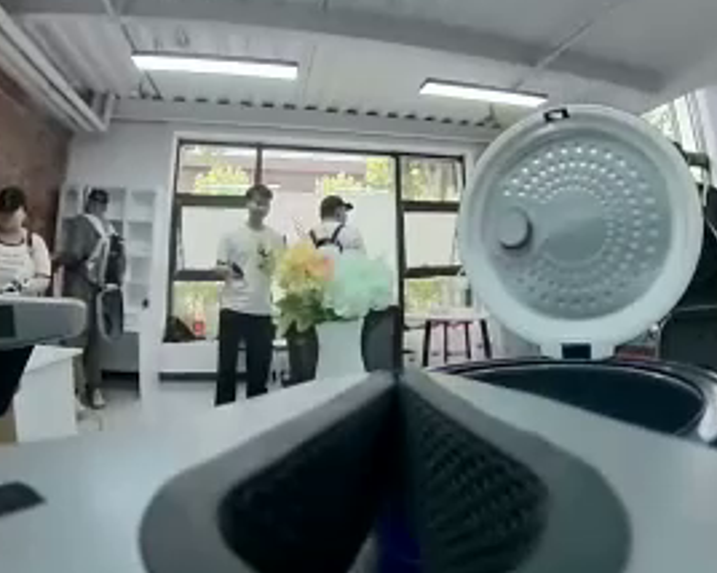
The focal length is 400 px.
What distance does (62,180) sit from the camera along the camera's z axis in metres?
3.536

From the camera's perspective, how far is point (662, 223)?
33.7 cm

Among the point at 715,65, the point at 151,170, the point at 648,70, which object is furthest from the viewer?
the point at 151,170

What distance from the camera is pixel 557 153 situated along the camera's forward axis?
404 mm

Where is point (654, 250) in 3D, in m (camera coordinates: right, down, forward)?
(0.293, -0.022, 0.345)

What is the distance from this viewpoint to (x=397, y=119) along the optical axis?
14.362 ft

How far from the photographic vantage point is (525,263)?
1.431 feet

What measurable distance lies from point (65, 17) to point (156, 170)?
6.456ft

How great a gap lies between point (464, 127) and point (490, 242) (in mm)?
4692

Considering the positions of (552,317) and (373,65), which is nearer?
(552,317)

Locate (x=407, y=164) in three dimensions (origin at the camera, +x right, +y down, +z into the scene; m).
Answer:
(0.596, -1.460, 4.711)

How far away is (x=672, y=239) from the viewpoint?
1.081ft

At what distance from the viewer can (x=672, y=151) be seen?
313 mm

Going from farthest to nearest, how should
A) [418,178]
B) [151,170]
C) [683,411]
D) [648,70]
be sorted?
1. [418,178]
2. [151,170]
3. [648,70]
4. [683,411]

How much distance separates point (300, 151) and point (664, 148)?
14.671 ft

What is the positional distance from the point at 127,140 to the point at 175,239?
116.0 centimetres

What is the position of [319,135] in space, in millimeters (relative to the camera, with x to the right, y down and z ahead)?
(-467, -1695, 4369)

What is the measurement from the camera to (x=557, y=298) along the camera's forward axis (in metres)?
0.414

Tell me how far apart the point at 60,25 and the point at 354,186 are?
10.937ft

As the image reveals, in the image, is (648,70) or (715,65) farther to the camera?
(648,70)

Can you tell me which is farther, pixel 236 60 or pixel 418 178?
pixel 418 178

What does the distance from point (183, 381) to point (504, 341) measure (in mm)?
3246

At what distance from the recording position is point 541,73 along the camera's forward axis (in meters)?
2.825
